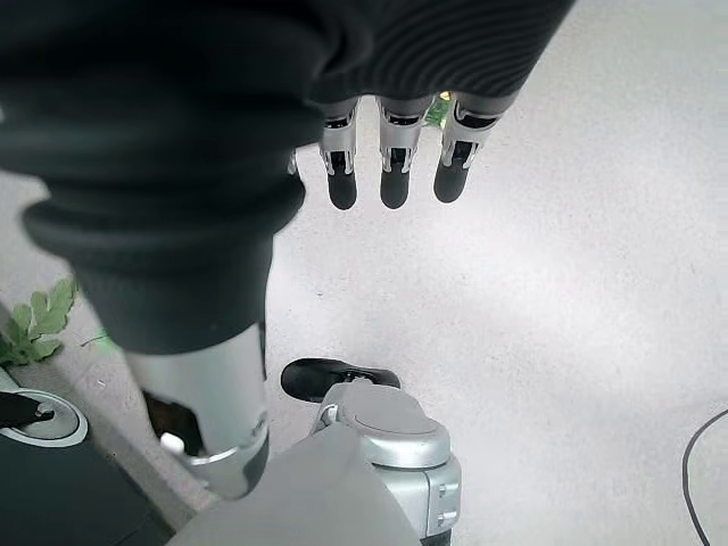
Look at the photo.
point (451, 27) z-depth = 67 mm
range to point (545, 68) = 601 mm
depth to point (509, 490) = 527 mm
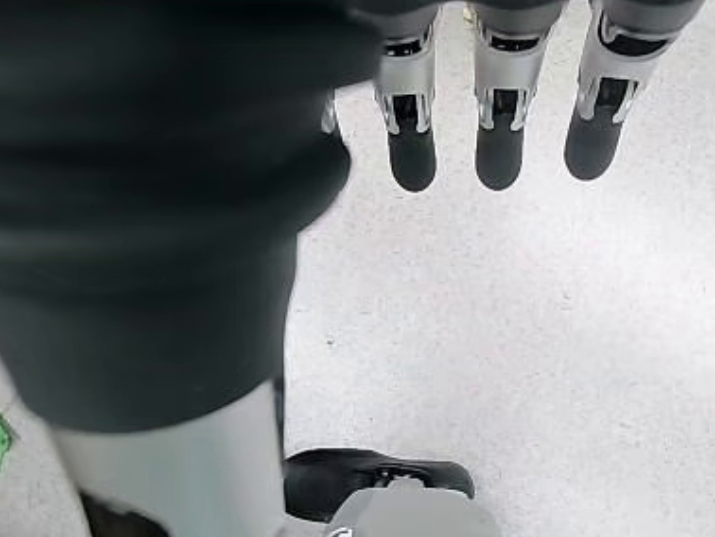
point (70, 278) z-depth = 54 mm
range to point (477, 483) = 532 mm
depth to point (401, 199) = 613 mm
